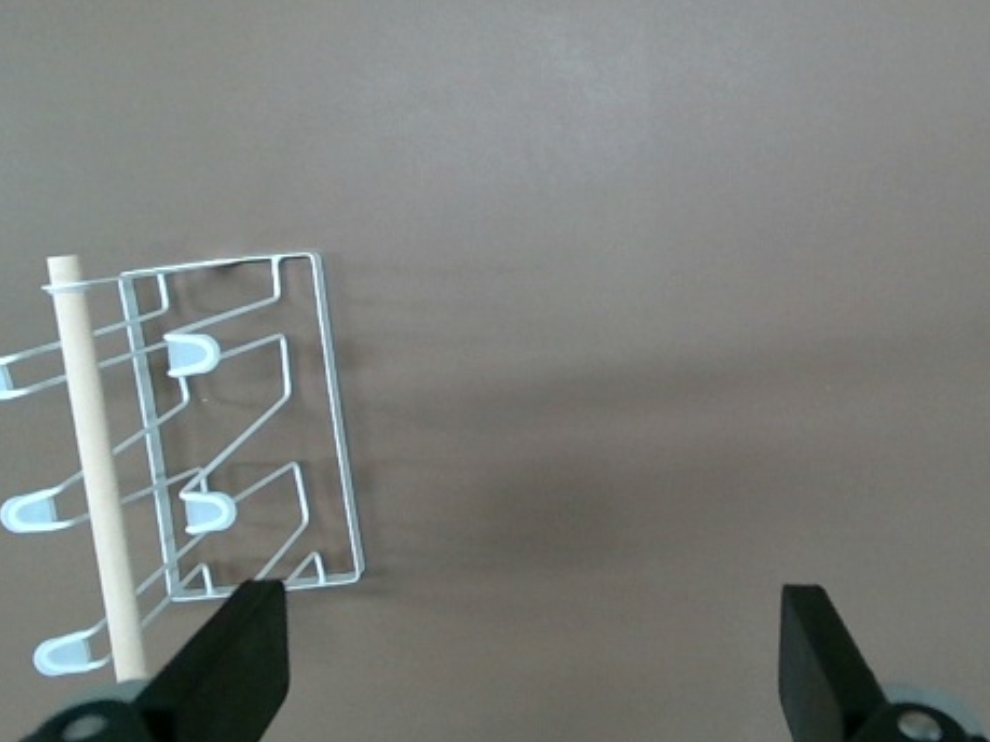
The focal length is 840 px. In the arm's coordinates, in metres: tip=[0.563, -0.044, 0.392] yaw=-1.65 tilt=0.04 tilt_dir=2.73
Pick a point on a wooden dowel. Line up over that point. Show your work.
Wooden dowel: pixel (63, 270)
Where the gripper would land: (583, 303)
Gap right in the image ≈ -0.235 m
Gap up in the image ≈ 0.044 m
Image right, in the arm's axes = (cos(yaw), sin(yaw)) = (cos(-1.65), sin(-1.65)) = (-0.079, -0.997)
Image up, in the arm's axes = (-sin(yaw), cos(yaw)) = (0.997, -0.079)
Move = gap right × image right + gap up × image up = -0.235 × (-0.079, -0.997) + 0.044 × (0.997, -0.079) = (0.062, 0.231) m
Goal = tip + move = (0.563, -0.044) + (0.062, 0.231) = (0.625, 0.187) m
Length of the move = √(0.062² + 0.231²) = 0.239 m
Lined up to begin with (within 0.02 m)? 0.239 ≥ 0.02, so no
